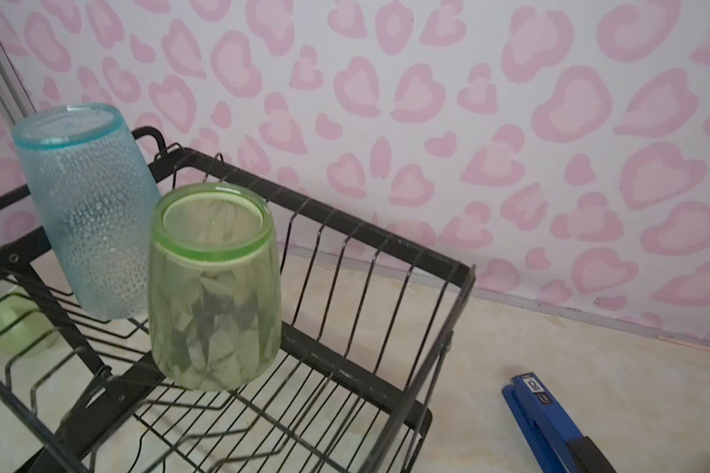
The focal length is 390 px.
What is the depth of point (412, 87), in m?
0.442
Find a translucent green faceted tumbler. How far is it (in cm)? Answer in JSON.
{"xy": [212, 286], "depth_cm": 19.1}
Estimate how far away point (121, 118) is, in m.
0.231
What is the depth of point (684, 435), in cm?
42.1
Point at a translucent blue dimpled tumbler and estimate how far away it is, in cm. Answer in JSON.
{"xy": [90, 215], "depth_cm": 22.7}
